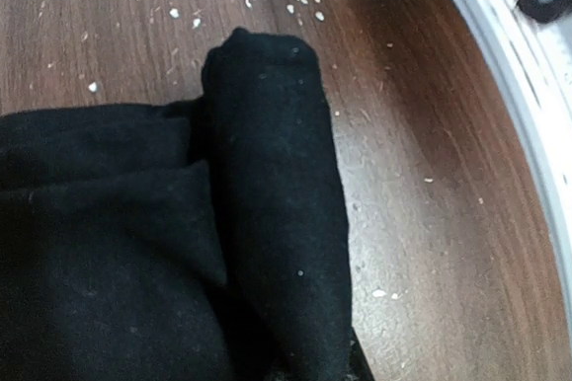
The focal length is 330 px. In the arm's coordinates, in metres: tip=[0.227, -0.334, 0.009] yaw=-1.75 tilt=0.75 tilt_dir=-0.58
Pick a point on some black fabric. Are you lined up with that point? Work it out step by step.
Black fabric: pixel (171, 238)
Spot straight below the gripper: (311, 335)
Error right in the image ~ -0.043 m
Error up in the image ~ 0.030 m
Image right, in the arm's axes = (cos(yaw), sin(yaw)) = (cos(-1.75), sin(-1.75)) = (-0.178, -0.984)
Image up, in the arm's axes = (-sin(yaw), cos(yaw)) = (0.984, -0.178)
Move = error right * image right + error up * image up = -0.043 * (-0.178, -0.984) + 0.030 * (0.984, -0.178) = (0.037, 0.037) m
New position = tip + move = (0.227, -0.334) + (0.037, 0.037) = (0.264, -0.297) m
Length of the move = sqrt(0.037**2 + 0.037**2) = 0.052 m
Lined up (within 0.02 m)? 0.052 >= 0.02, so no
